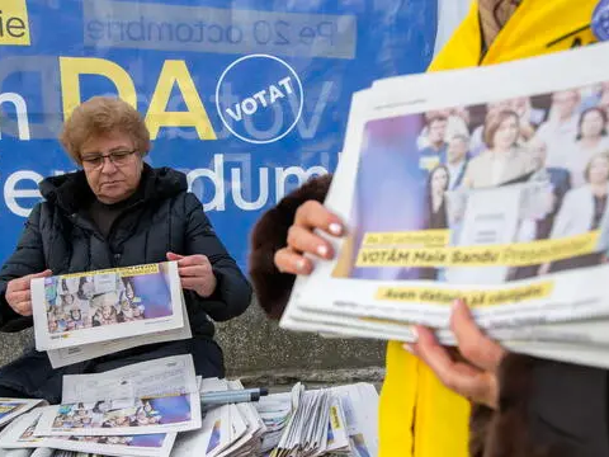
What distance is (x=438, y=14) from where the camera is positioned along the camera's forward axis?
2.41 meters

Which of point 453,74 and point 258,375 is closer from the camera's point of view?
point 453,74

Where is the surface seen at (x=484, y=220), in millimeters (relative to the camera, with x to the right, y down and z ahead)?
(176, -8, 500)

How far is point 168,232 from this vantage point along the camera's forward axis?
158 centimetres

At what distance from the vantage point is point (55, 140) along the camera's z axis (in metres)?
2.35

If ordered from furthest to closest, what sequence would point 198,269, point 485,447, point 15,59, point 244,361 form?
1. point 244,361
2. point 15,59
3. point 198,269
4. point 485,447

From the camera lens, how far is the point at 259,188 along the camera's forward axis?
2.47 metres

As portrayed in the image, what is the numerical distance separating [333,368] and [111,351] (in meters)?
1.59

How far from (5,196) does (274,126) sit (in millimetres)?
1200

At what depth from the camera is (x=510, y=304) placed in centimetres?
44

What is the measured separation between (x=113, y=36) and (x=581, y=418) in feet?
7.73

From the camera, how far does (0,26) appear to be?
7.27 feet

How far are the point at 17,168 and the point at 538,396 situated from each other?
7.83 ft

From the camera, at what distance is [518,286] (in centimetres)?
44

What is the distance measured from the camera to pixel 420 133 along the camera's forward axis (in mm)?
579

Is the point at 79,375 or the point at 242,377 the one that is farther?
the point at 242,377

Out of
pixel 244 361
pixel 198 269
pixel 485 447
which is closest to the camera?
pixel 485 447

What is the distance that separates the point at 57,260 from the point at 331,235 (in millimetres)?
1181

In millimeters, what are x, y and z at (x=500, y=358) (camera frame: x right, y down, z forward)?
(179, 119, 464)

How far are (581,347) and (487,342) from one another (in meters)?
0.08

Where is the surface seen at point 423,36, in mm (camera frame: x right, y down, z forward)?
(563, -910, 2436)

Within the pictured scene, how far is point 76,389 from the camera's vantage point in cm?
139
